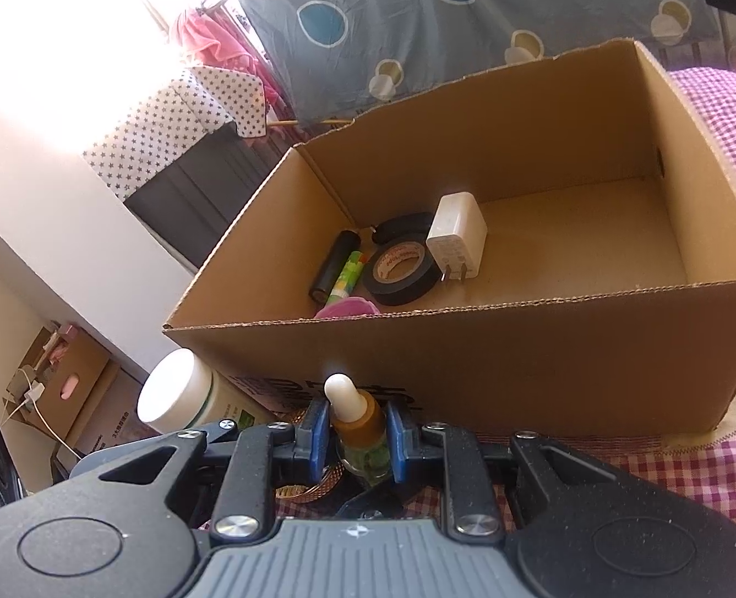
depth at the surface at (659, 319): 3.8 inches
the surface at (305, 356) depth from viewpoint: 7.4 inches
the surface at (393, 18) z-depth: 48.0 inches
the surface at (632, 403) depth from viewpoint: 5.3 inches
the surface at (636, 292) camera distance: 3.7 inches
the surface at (497, 176) depth from viewpoint: 12.0 inches
estimated depth of the surface at (214, 287): 10.7 inches
